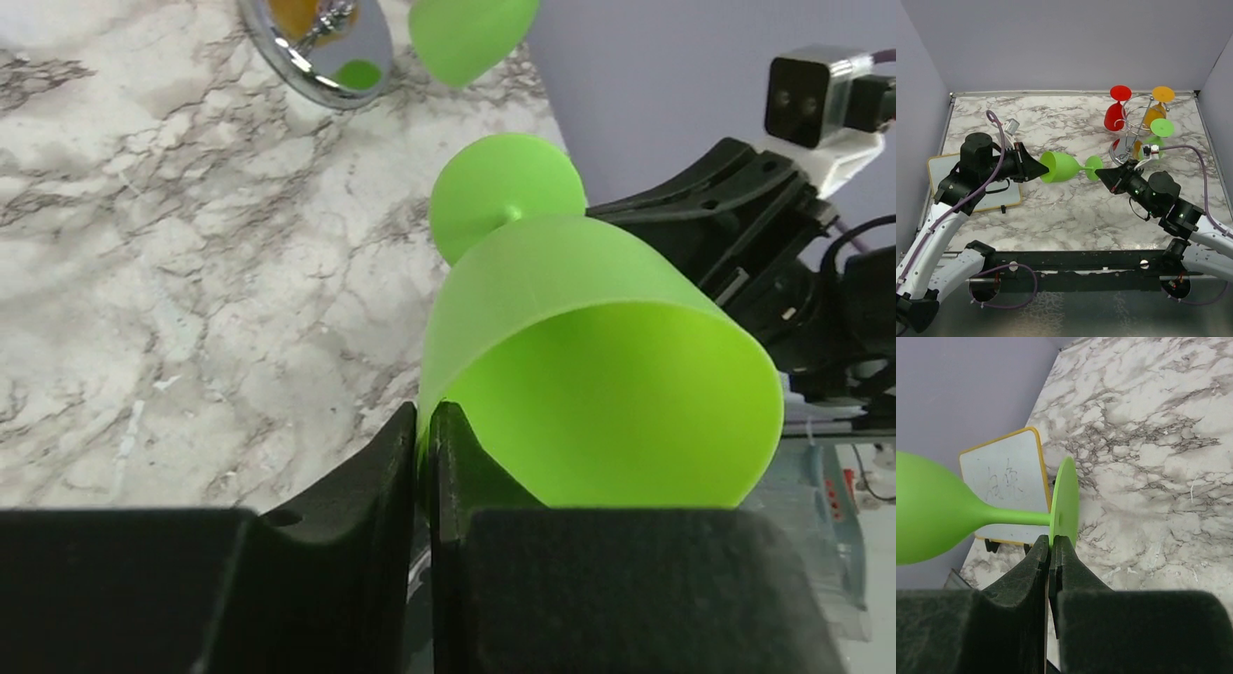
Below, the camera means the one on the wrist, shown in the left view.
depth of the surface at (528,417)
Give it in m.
0.182 m
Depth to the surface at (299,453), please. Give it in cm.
42.3 cm
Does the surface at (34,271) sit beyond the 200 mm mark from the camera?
Yes
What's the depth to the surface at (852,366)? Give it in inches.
12.8 in
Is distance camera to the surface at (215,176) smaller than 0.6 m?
Yes
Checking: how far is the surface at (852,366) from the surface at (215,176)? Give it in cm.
44.6 cm
